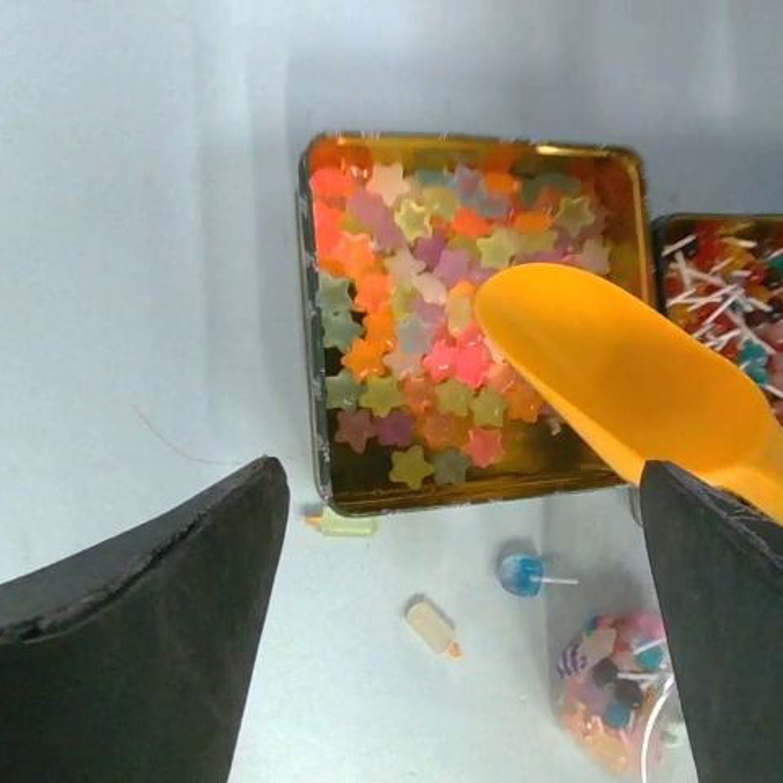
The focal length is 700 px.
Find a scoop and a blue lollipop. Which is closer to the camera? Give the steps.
Scoop: pixel (653, 398), depth: about 25.7 cm
Blue lollipop: pixel (522, 578), depth: about 37.2 cm
Comparison: 25.7 < 37.2
Closer: scoop
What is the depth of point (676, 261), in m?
0.392
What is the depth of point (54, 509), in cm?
31.5
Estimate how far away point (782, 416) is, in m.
0.417
